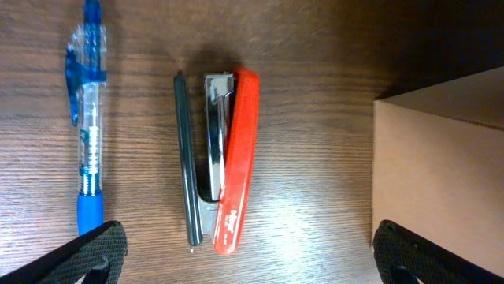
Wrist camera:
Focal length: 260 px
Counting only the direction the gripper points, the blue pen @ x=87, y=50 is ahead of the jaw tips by 5 centimetres.
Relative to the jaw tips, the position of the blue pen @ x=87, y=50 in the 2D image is higher.
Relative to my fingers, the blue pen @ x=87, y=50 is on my left.
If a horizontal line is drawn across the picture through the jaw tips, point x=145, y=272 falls below it.
